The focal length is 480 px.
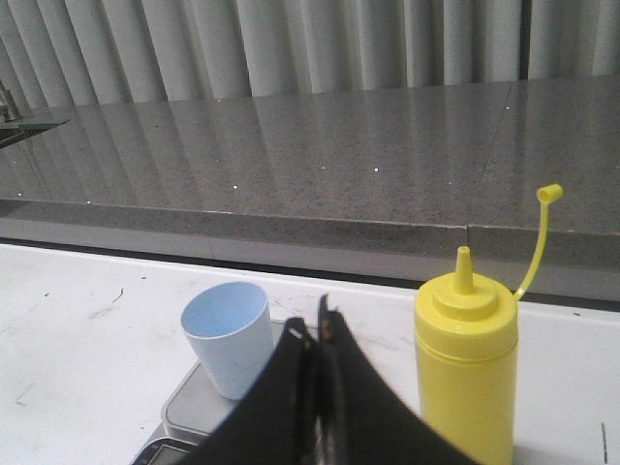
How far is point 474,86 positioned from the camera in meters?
1.03

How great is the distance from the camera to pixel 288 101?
1186 millimetres

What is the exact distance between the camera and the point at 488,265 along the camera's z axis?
0.54m

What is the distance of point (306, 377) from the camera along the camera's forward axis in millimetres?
95

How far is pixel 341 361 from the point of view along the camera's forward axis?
0.09m

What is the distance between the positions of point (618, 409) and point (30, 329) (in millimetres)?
673

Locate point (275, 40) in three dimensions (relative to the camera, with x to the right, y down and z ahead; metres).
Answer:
(-0.081, -0.466, 1.233)

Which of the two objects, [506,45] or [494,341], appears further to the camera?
[506,45]

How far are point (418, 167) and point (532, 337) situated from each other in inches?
11.25

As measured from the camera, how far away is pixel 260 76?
1.27 m

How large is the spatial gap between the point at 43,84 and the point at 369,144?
1.25 m

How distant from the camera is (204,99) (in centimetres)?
136.6

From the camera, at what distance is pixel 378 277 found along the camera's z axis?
62.2 cm

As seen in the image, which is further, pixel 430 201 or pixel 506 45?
pixel 506 45

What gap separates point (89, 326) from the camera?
62.7 centimetres

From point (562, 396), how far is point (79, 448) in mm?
442

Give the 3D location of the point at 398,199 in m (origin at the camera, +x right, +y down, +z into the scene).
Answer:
(0.115, -0.028, 0.601)

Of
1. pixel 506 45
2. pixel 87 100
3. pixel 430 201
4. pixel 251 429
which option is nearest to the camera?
pixel 251 429

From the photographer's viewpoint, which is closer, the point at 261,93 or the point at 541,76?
the point at 541,76

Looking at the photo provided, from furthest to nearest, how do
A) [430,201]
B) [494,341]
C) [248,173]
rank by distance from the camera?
1. [248,173]
2. [430,201]
3. [494,341]

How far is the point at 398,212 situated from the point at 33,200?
0.62 m

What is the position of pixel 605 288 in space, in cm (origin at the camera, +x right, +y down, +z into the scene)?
(31.0, 6.9, 49.9)

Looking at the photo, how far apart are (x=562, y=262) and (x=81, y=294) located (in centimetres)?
63.1
